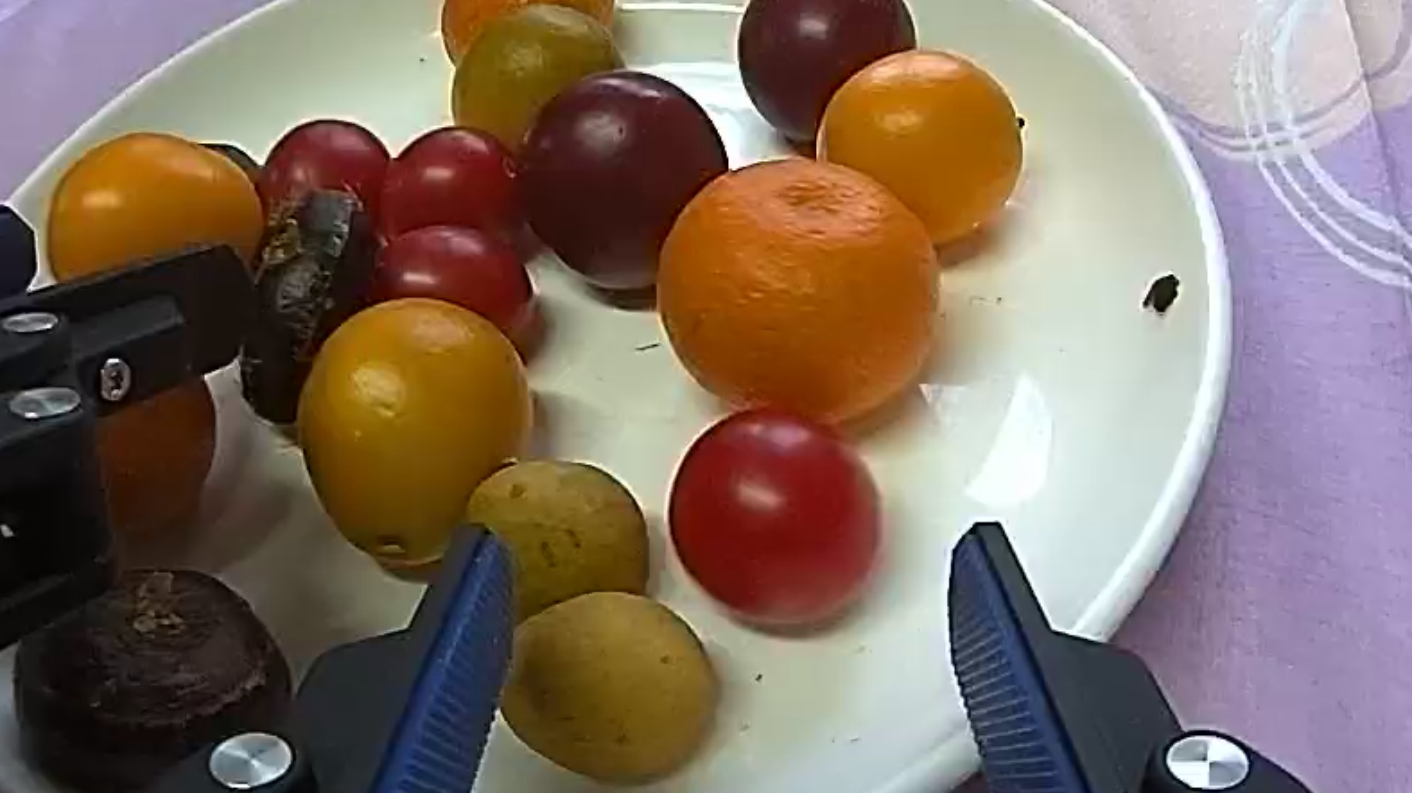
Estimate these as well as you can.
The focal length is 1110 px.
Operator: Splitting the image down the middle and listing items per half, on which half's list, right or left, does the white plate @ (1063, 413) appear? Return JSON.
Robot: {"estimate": "right"}
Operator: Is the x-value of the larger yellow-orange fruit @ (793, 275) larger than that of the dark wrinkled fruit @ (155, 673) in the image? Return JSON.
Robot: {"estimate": "yes"}
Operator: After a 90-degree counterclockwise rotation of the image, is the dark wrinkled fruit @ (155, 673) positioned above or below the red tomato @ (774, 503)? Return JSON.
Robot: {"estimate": "below"}
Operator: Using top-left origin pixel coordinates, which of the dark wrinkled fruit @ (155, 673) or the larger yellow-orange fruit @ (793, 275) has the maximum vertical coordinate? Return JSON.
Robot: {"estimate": "the dark wrinkled fruit"}
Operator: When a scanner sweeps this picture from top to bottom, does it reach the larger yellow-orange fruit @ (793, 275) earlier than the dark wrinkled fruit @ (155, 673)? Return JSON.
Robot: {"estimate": "yes"}
